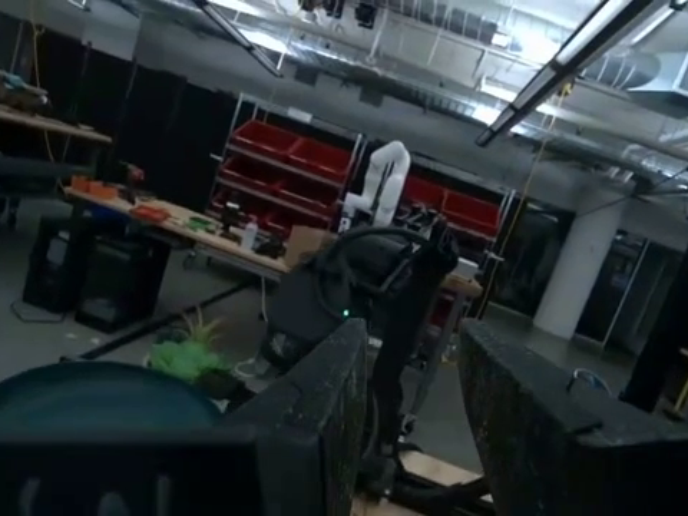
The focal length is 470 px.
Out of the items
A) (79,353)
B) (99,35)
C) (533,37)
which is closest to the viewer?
(79,353)

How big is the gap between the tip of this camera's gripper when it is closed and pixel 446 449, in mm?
2992

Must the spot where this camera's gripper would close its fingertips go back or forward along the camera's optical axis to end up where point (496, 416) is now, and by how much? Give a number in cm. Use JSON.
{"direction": "back", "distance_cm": 2.7}

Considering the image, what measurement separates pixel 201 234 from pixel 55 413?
2671 millimetres

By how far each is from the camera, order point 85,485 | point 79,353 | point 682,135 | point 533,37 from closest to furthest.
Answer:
point 85,485
point 79,353
point 533,37
point 682,135

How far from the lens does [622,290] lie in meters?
4.896

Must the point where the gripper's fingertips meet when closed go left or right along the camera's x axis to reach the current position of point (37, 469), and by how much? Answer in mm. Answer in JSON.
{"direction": "left", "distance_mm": 40}

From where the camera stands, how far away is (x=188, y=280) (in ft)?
14.005

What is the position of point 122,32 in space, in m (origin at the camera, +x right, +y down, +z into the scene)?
(-2.222, -2.275, 4.823)

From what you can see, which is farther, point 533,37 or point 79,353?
point 533,37

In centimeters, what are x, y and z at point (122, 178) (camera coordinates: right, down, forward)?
(-154.6, -55.7, 335.7)

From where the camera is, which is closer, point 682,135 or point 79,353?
point 79,353

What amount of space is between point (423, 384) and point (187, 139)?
3.130 metres

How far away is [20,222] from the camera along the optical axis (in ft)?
13.703

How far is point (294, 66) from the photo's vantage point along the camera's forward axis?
15.788ft

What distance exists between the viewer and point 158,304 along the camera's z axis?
349.6 centimetres

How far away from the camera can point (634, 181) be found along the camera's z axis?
4784 millimetres

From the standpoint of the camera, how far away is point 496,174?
15.739ft

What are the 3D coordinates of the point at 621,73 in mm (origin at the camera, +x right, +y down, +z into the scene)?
(2150, -1429, 3439)

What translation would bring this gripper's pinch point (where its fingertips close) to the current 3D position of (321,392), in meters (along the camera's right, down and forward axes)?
(-0.021, 0.000, -0.038)

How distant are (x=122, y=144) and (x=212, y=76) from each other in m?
1.145

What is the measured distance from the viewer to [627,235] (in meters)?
4.852

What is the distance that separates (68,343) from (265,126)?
264.3 centimetres

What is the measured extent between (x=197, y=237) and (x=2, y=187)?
1.644m

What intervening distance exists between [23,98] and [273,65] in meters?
2.218

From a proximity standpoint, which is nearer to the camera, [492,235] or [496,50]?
[496,50]

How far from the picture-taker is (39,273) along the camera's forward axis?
288.2 cm
